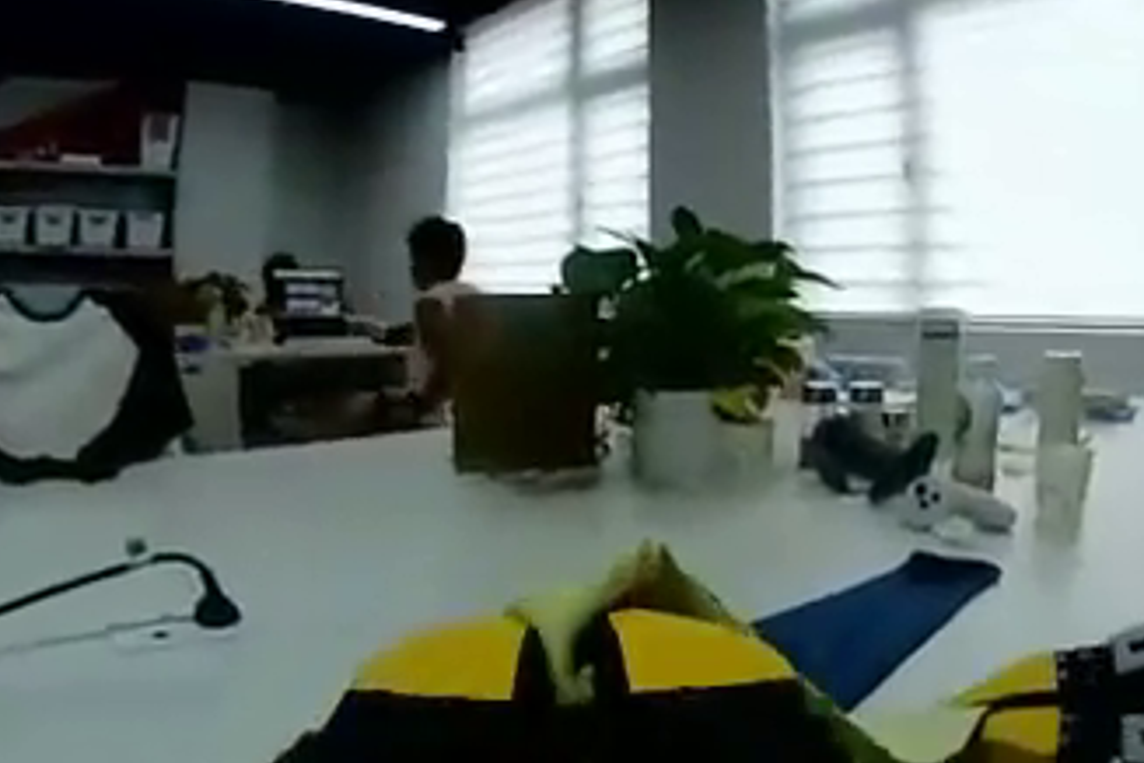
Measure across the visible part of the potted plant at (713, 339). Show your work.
Actual size ≈ 34.1 cm
Edge pixels: (671, 230), (761, 465)
Apparent size = sqrt((761 - 671)^2 + (465 - 230)^2) = 252 px
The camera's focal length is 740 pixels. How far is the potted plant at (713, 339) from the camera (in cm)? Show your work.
Distance = focal length * actual size / apparent size = 740 * 34.1 / 252 = 100.1 cm
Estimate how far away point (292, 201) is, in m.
5.098
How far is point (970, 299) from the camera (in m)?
2.202
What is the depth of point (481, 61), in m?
4.341
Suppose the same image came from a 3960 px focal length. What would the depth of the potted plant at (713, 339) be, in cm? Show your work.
Distance = focal length * actual size / apparent size = 3960 * 34.1 / 252 = 535.9 cm
